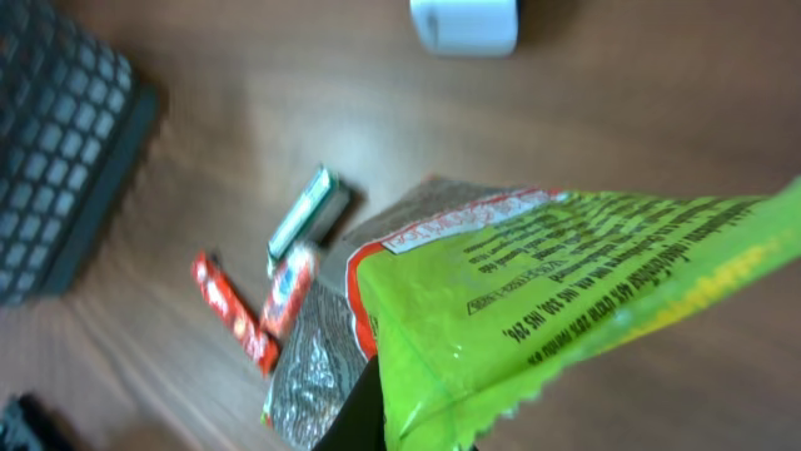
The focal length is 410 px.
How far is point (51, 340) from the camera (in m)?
0.524
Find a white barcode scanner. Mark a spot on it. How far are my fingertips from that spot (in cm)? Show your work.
Where the fingertips would meet: at (395, 373), depth: about 9.5 cm
White barcode scanner: at (466, 26), depth: about 33.7 cm
Ahead = object depth - fingertip depth = 33.7 - 9.5 = 24.2 cm
Right of the fingertips: about 5.8 cm
Down from the fingertips: about -19.9 cm
Distance = sqrt(ahead^2 + right^2 + down^2) = sqrt(24.2^2 + 5.8^2 + (-19.9)^2) = 31.9 cm
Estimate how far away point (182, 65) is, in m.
0.541
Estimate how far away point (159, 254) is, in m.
0.477
